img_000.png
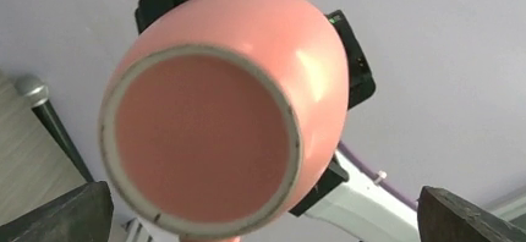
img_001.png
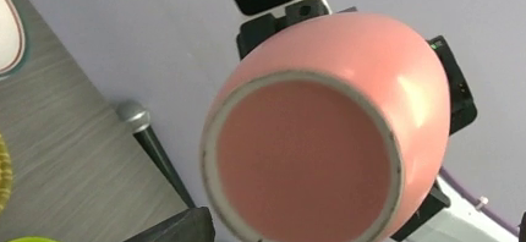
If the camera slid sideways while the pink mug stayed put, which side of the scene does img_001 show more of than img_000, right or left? left
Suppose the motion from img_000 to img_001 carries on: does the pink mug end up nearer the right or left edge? right
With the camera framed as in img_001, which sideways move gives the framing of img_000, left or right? right
